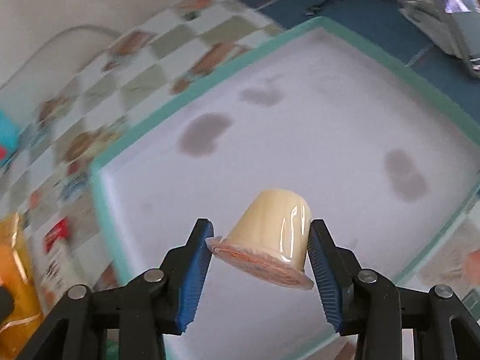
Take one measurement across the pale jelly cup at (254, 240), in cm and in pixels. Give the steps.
True size ≈ 4.1 cm
Opposite edges: (207, 241), (308, 239)
Size in the image = √((308 - 207)² + (241 - 239)²) = 101 px
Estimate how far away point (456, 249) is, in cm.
15.1
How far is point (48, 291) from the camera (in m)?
0.177
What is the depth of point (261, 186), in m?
0.210
